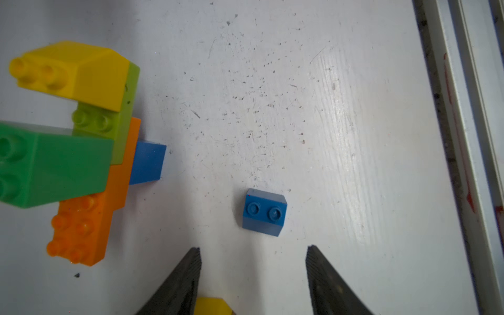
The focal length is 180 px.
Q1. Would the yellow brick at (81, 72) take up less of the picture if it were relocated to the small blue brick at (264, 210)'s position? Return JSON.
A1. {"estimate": "yes"}

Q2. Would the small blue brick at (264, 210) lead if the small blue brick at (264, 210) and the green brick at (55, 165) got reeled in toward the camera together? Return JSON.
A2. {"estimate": "no"}

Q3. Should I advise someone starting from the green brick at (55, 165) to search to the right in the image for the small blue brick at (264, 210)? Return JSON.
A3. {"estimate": "yes"}

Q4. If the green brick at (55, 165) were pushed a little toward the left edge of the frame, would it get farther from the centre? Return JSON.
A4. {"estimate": "yes"}

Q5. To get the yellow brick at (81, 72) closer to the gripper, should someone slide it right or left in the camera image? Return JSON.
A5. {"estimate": "right"}

